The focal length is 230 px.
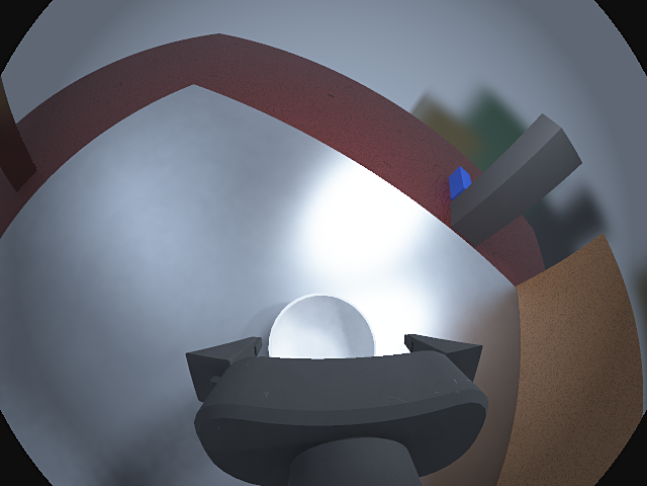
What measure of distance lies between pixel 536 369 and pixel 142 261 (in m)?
0.779

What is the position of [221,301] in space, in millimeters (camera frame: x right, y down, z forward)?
(-114, 65, 232)

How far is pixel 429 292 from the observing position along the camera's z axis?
351 millimetres

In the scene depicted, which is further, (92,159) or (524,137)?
(524,137)

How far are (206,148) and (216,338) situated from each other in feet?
0.999

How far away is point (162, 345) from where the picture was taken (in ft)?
0.592

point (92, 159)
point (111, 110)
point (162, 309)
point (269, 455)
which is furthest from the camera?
point (111, 110)

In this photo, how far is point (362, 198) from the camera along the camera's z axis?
1.315 feet

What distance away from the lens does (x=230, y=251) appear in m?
0.265

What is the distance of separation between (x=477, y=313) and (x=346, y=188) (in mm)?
367

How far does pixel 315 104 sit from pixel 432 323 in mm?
2718

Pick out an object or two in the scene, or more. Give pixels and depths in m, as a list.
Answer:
- bowl (321,329): 0.254 m

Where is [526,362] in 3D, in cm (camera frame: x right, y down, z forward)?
(50.2, 29.6, 34.2)

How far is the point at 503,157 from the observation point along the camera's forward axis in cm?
159.6

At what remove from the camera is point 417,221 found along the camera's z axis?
1.418 feet

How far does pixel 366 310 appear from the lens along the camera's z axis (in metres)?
0.293

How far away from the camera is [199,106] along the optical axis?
381mm

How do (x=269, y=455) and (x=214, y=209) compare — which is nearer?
(x=269, y=455)
